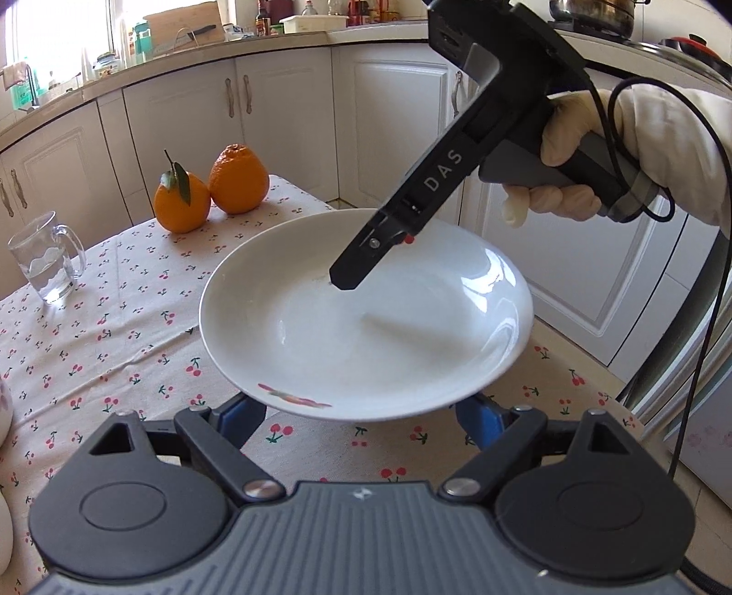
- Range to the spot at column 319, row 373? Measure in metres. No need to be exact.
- roughly 0.16 metres
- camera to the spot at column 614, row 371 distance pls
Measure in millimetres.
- roughly 717 millimetres
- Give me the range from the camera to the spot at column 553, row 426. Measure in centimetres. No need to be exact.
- roughly 8 centimetres
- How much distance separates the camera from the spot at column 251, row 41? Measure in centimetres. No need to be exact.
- roughly 80 centimetres
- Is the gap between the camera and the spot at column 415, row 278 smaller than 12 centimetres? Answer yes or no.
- no
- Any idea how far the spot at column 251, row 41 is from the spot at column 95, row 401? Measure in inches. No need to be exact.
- roughly 44 inches
